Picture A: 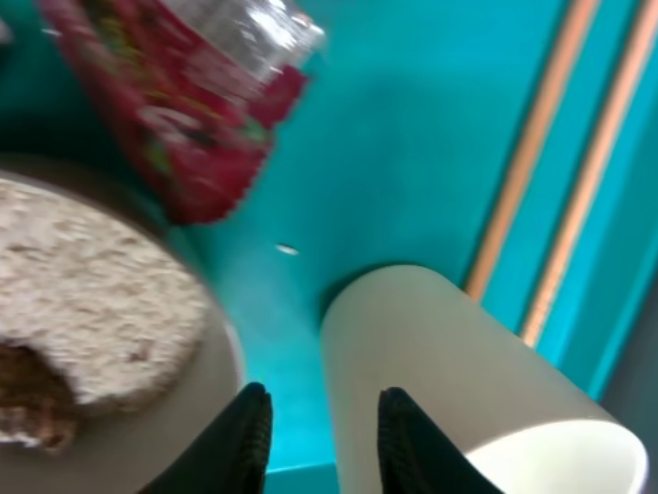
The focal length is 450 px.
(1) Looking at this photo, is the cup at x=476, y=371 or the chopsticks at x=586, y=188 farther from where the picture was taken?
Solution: The chopsticks
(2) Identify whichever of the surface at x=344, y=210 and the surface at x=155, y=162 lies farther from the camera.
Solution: The surface at x=344, y=210
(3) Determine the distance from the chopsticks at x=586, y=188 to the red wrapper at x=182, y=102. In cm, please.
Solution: 14.8 cm
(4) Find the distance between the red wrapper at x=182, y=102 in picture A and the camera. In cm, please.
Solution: 9.3 cm
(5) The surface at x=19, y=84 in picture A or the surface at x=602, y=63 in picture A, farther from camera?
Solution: The surface at x=602, y=63 in picture A
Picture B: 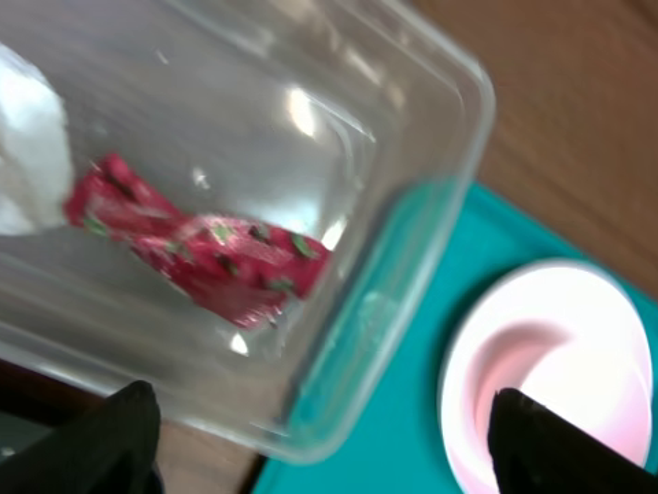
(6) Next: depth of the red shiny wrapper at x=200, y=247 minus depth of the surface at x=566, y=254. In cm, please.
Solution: -11.4 cm
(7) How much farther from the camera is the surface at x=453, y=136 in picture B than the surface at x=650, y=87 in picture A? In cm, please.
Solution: 15.6 cm
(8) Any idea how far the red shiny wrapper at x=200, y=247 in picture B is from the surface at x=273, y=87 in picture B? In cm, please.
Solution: 11.2 cm
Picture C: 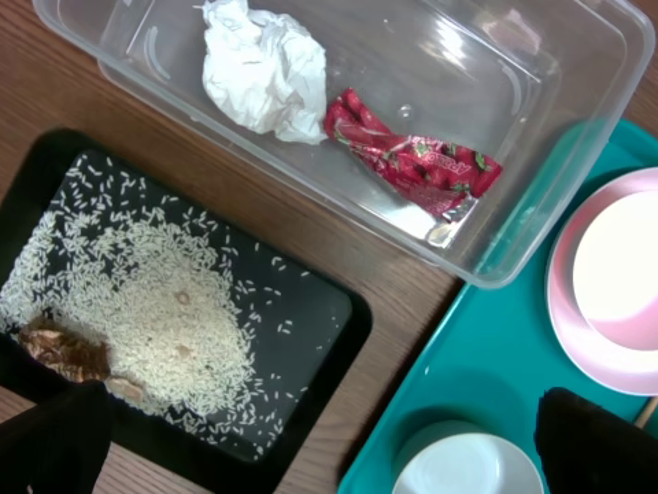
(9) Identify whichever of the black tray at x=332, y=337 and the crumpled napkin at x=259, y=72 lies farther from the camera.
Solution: The black tray
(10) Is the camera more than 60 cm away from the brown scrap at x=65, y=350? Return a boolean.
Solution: False
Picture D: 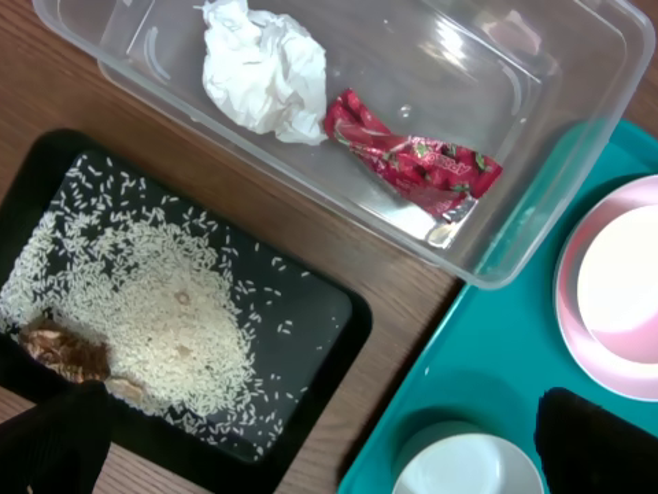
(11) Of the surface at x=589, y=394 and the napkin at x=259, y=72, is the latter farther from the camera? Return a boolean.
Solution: False
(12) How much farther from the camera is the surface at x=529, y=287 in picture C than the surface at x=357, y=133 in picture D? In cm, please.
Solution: 4.8 cm
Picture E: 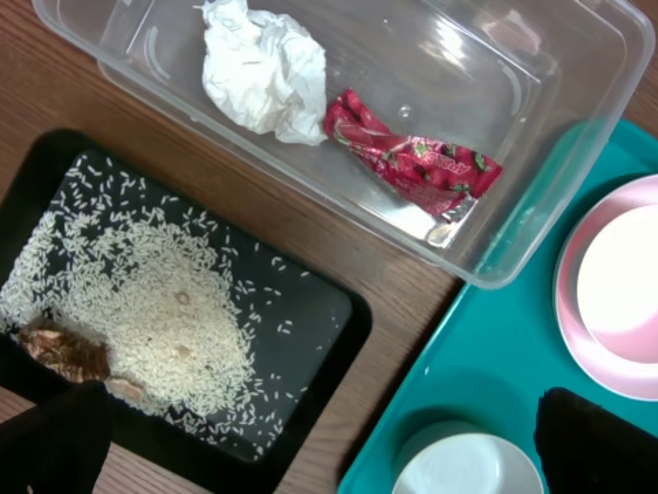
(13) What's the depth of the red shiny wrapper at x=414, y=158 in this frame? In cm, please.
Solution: 31.6 cm
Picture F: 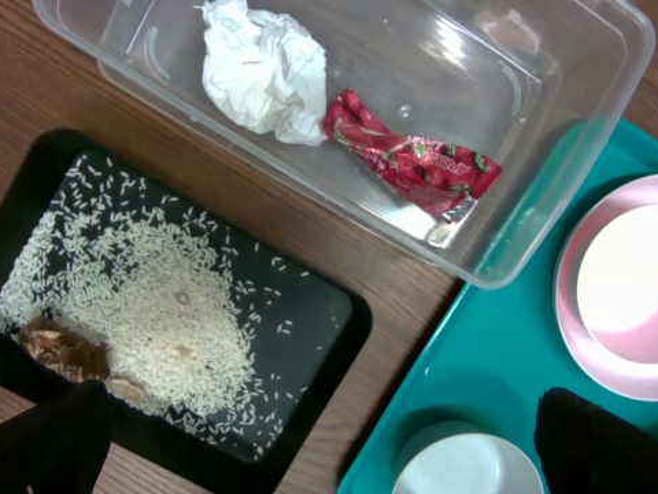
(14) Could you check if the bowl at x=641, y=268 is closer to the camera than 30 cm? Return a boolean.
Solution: False
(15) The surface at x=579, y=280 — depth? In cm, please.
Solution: 33.5 cm
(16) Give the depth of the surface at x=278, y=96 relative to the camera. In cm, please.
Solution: 30.5 cm
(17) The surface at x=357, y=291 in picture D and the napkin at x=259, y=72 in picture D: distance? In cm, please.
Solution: 18.1 cm
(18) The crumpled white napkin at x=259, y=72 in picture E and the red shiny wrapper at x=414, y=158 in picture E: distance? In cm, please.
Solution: 12.3 cm
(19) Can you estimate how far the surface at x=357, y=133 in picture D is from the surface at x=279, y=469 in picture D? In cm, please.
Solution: 26.7 cm
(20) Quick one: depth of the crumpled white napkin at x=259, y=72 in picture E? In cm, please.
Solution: 30.4 cm
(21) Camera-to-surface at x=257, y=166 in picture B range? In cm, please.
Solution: 26.9 cm
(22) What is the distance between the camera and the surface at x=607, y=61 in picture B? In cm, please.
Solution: 35.6 cm
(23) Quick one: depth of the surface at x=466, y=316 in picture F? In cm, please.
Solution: 36.9 cm
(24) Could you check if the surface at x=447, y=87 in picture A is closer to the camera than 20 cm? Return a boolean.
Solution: True
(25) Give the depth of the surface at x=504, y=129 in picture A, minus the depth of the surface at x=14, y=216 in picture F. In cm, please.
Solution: -16.7 cm
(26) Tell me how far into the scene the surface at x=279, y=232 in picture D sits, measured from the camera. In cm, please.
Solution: 35.5 cm
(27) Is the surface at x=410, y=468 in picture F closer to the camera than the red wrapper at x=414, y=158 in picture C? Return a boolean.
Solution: False
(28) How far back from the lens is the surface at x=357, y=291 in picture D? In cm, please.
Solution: 36.4 cm
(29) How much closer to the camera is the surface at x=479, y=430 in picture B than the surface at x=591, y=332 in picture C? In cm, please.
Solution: 5.8 cm
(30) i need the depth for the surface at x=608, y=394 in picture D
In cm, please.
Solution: 38.4 cm
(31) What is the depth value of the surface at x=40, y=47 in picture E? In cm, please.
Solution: 33.0 cm
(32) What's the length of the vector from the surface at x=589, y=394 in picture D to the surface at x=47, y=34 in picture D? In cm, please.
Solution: 52.5 cm
